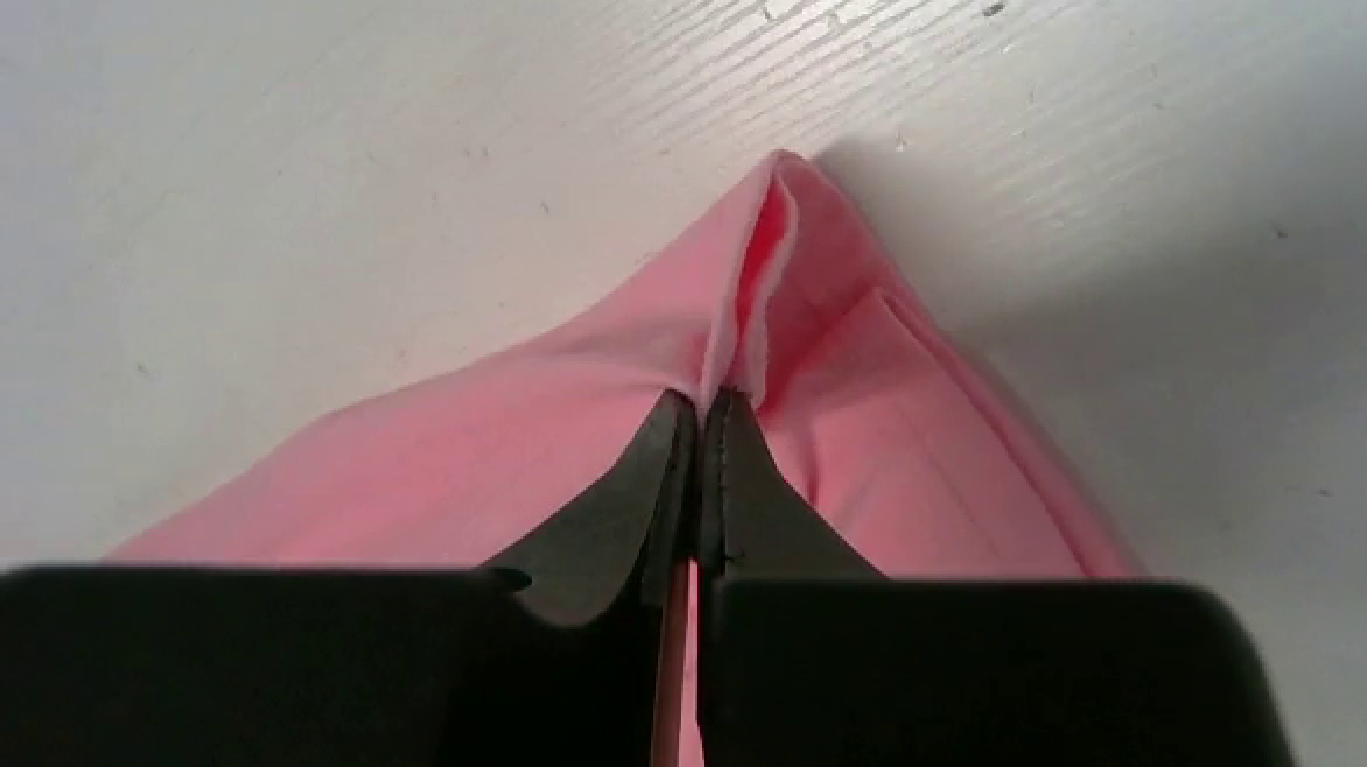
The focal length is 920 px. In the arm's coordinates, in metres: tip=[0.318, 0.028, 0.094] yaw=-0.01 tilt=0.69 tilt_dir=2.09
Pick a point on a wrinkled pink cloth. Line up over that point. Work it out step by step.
Wrinkled pink cloth: pixel (775, 301)
Going straight down, the gripper lands at: (845, 292)
Gap right in the picture ≈ -0.015 m
Gap up in the picture ≈ -0.002 m
Picture right, in the arm's axes = (cos(yaw), sin(yaw)) = (cos(-0.01), sin(-0.01)) = (1.000, -0.010)
Picture up, in the arm's axes = (-sin(yaw), cos(yaw)) = (0.010, 1.000)
Move = gap right × picture right + gap up × picture up = -0.015 × (1.000, -0.010) + (-0.002) × (0.010, 1.000) = (-0.015, -0.002) m
New position = tip + move = (0.318, 0.028) + (-0.015, -0.002) = (0.303, 0.026) m
Distance to move = √((-0.015)² + (-0.002)²) = 0.015 m
Lined up before the move (within 0.02 m)? 0.015 < 0.02, so yes
